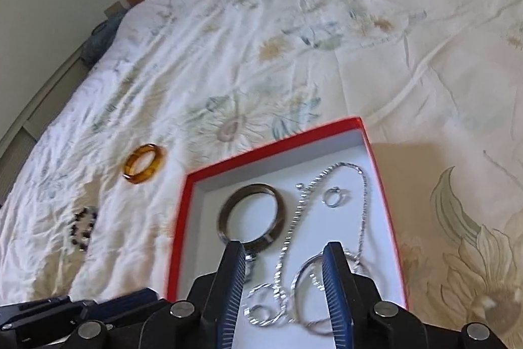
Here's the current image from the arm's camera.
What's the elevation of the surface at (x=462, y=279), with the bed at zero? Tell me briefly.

Its height is 0.0 inches.

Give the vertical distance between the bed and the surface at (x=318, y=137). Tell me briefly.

It's 1.1 inches up.

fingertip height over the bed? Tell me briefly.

I'd estimate 4.9 inches.

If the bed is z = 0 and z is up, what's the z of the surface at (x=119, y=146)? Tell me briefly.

It's 0.6 inches up.

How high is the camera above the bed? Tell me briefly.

It's 9.4 inches up.

